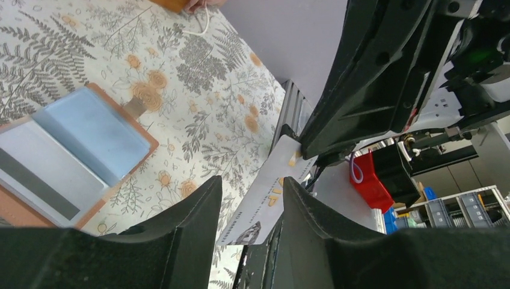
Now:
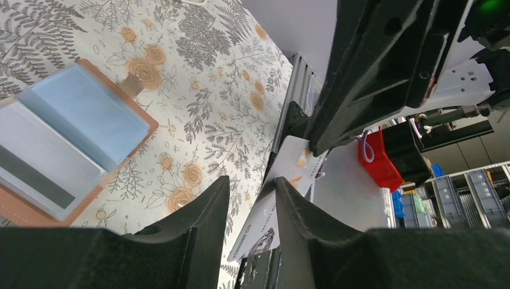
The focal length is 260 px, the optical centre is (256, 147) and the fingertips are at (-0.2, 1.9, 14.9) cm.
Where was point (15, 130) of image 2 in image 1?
[28, 146]
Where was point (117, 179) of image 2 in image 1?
[118, 194]
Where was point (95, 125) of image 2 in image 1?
[100, 143]
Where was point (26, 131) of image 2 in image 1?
[38, 147]
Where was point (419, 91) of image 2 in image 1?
[402, 119]
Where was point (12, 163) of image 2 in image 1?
[23, 175]
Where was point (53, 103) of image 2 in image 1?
[63, 122]
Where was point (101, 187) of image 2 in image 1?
[104, 201]
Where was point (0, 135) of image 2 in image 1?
[16, 150]
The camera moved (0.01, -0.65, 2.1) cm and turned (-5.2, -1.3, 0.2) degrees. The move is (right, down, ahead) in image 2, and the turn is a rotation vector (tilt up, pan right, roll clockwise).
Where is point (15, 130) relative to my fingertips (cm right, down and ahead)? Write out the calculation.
Match in image 1: (28, 146)
Lens distortion: small
Without the rotation = (28, 146) rotated by (5.2, 1.3, -0.2) degrees = (37, 123)
Parallax in x = 37 - 15 = 22 px
Pixels from centre = 37 - 256 = -219 px
Depth = (focal length * move right - pixels from centre * move ahead) / parallax = (260 * 0.01 - (-219) * 2.1) / 22 = (2.6 - (-459.9)) / 22 = 462.5 / 22 = 21.0 cm
Right of the camera ≈ -19.8 cm
Down from the camera ≈ -1.4 cm
Offset = (right, down, depth) - fingertips = (-19.8, -1.4, 21.0) - (-0.2, 1.9, 14.9) = (-19.6, -3.3, 6.1) cm
Is that point where the fingertips would close? no
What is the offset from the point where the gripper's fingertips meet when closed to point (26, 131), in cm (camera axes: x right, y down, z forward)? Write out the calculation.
Match in image 1: (38, 147)
Lens distortion: small
Without the rotation = (38, 147) rotated by (5.2, 1.3, -0.2) degrees = (47, 124)
Parallax in x = 47 - 26 = 21 px
Pixels from centre = 47 - 256 = -209 px
Depth = (focal length * move right - pixels from centre * move ahead) / parallax = (260 * 0.01 - (-209) * 2.1) / 21 = (2.6 - (-438.9)) / 21 = 441.5 / 21 = 21.0 cm
Right of the camera ≈ -18.9 cm
Down from the camera ≈ -1.3 cm
Offset = (right, down, depth) - fingertips = (-18.9, -1.3, 21.0) - (-0.2, 1.9, 14.9) = (-18.7, -3.2, 6.1) cm
Is that point where the fingertips would close? no
